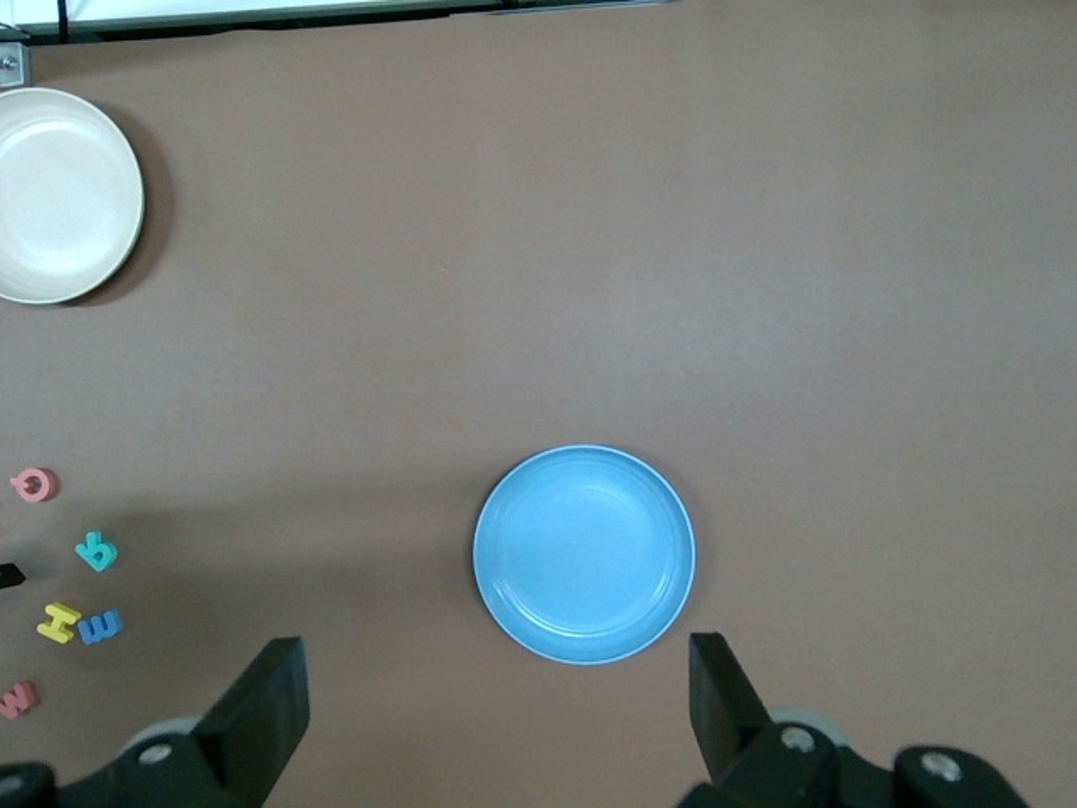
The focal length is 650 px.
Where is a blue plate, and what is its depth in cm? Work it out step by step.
Pixel: (584, 546)
Endpoints: (473, 555), (694, 555)
Size in pixels = 694 - 473 = 221 px
True size ≈ 19.7 cm
Depth = focal length × true size / size in pixels = 650 × 19.7 / 221 = 57.9 cm
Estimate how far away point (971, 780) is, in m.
0.09
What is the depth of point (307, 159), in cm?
60.6
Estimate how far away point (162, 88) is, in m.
0.61
